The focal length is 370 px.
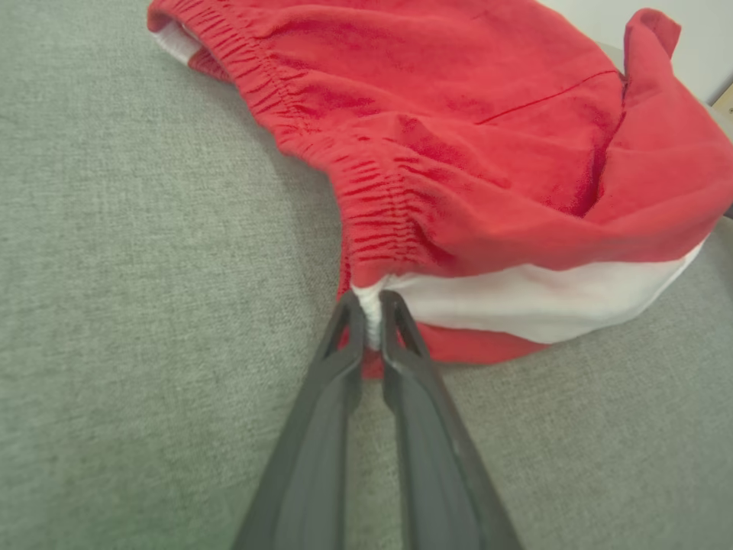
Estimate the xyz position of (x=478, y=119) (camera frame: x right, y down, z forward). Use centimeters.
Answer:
(5.2, -7.3, 17.6)

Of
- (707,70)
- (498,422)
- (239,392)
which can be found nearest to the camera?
(239,392)

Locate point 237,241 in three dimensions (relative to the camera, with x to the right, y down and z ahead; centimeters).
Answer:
(-4.4, -1.2, 12.5)

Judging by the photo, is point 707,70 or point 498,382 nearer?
point 498,382

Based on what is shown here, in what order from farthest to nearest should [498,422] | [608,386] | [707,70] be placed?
1. [707,70]
2. [608,386]
3. [498,422]

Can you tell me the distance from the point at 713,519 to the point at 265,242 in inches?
7.59

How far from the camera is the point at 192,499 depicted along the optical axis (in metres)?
0.09

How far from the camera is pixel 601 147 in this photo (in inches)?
6.71

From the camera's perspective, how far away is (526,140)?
0.16m

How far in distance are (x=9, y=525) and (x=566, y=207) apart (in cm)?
20.2

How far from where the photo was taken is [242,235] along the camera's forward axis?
127 mm

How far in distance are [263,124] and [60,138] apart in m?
0.07

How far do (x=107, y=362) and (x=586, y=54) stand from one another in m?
0.24

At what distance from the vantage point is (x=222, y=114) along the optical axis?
15.9cm

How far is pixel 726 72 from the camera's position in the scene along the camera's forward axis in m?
0.92

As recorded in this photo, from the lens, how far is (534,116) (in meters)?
0.18

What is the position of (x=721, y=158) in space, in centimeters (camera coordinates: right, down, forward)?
(14.0, -4.6, 14.4)

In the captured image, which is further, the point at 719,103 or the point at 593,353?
the point at 719,103

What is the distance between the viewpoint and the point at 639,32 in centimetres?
20.6

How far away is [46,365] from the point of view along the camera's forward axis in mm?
89

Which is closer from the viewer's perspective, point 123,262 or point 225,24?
point 123,262

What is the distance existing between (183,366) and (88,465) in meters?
0.03

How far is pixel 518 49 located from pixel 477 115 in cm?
4.9
